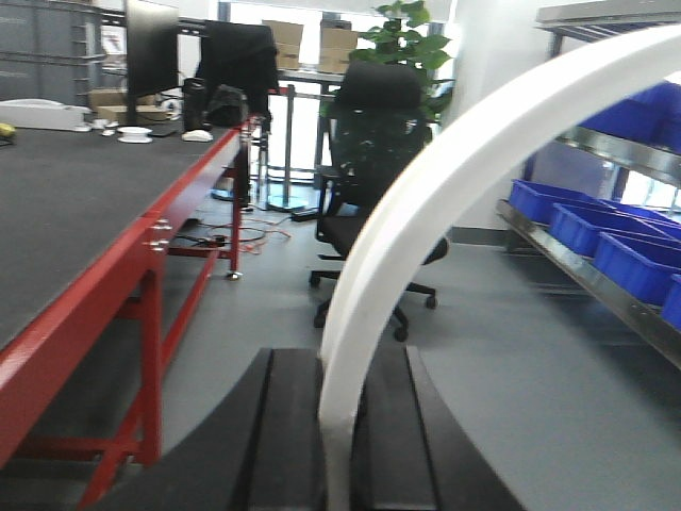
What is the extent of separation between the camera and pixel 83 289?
820 millimetres

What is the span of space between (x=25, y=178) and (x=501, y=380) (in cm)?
169.7

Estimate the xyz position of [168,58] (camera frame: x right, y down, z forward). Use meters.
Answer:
(-0.604, -0.668, 2.043)

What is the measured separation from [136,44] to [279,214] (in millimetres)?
1874

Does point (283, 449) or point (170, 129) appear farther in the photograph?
point (170, 129)

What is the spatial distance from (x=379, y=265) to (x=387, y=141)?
2.373 metres

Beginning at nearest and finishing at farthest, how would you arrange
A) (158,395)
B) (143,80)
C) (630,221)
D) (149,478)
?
(149,478)
(158,395)
(143,80)
(630,221)

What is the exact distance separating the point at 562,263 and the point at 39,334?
2191 mm

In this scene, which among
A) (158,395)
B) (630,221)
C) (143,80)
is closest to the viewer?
(158,395)

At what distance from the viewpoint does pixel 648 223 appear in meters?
2.543

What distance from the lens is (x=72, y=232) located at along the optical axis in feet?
3.432

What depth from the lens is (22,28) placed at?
7.062ft

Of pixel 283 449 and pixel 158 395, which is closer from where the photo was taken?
pixel 283 449

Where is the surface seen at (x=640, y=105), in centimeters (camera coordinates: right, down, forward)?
(140.1, -55.5, 234.4)

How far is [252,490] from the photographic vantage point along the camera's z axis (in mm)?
73

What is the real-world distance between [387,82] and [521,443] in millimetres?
1519

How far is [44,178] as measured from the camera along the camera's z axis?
4.448 ft

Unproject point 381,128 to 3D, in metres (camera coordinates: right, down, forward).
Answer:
(0.256, -0.467, 2.384)

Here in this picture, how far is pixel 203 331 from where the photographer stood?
210.6 cm

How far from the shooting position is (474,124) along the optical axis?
0.087 metres

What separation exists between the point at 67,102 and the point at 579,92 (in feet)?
8.259

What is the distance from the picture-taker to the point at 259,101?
2716 millimetres

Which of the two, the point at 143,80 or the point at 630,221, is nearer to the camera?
the point at 143,80
